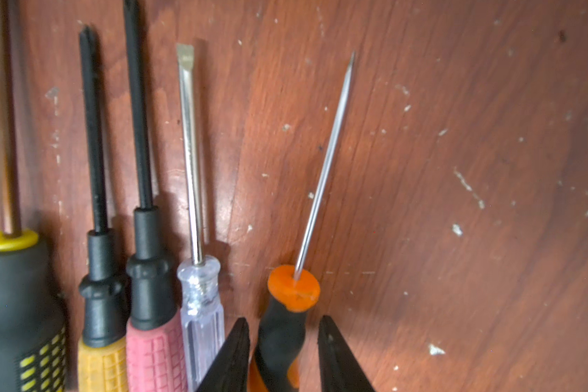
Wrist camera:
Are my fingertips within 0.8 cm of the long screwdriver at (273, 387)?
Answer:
No
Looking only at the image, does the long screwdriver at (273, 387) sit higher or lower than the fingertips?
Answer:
Lower
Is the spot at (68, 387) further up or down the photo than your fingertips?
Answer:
Down
